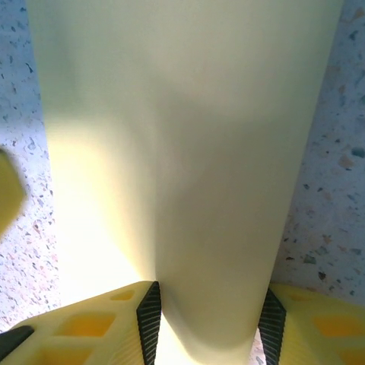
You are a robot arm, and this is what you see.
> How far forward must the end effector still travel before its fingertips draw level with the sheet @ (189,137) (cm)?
0.8 centimetres or so.
